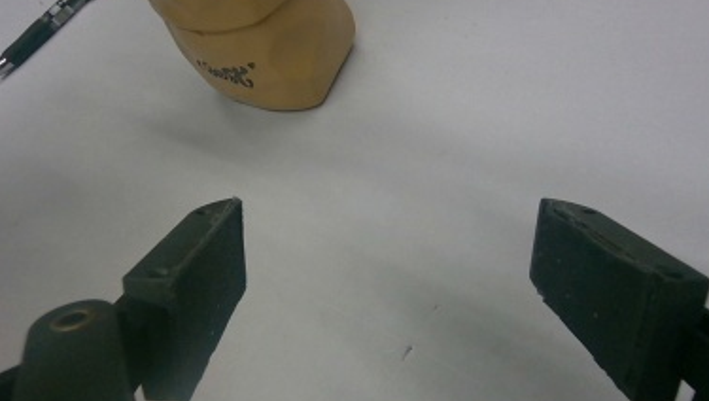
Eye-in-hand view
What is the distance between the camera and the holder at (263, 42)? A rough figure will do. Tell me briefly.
Depth: 16 cm.
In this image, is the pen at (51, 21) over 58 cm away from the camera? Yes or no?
no
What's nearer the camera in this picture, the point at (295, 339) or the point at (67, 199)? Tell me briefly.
Should be the point at (295, 339).
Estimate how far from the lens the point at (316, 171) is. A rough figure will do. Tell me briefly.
Somewhere near 19 cm.
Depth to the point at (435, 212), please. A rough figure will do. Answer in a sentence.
The point at (435, 212) sits about 16 cm away.
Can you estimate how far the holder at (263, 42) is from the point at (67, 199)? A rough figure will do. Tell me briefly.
Roughly 15 cm.
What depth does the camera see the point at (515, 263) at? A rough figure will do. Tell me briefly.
Looks like 15 cm.
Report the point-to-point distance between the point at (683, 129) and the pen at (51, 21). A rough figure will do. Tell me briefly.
Looks like 39 cm.
